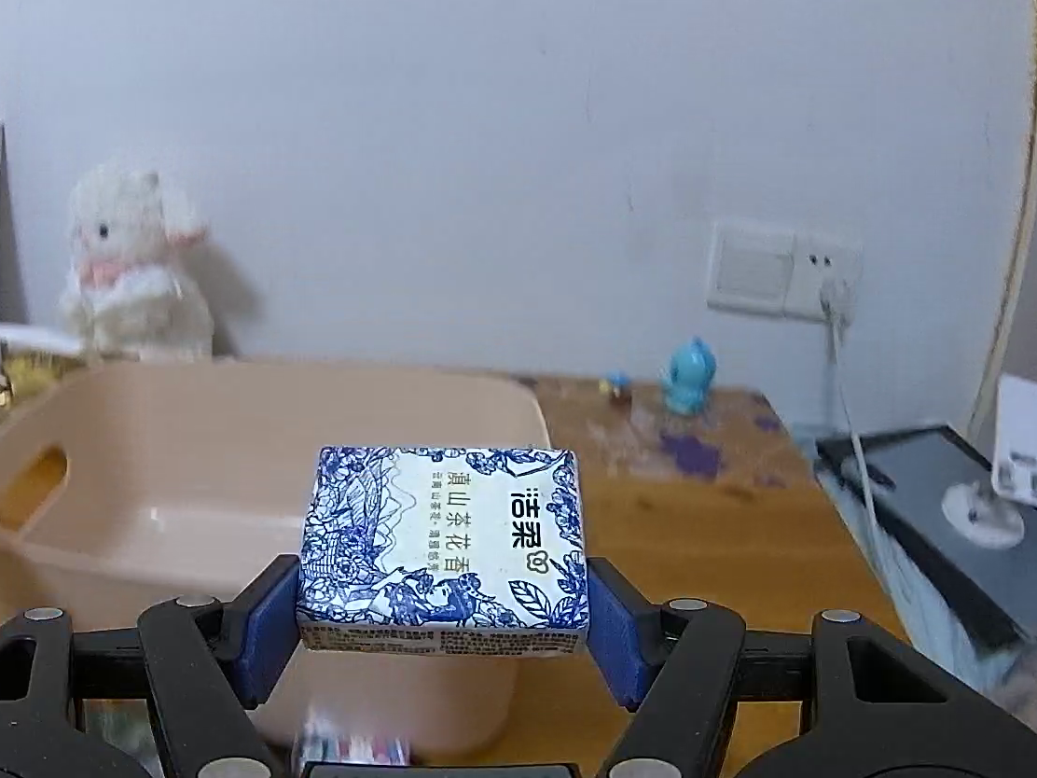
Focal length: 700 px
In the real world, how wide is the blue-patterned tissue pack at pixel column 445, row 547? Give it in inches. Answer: About 2.2 inches across.
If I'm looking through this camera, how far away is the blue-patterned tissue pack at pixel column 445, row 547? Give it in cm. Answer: Its depth is about 13.4 centimeters.
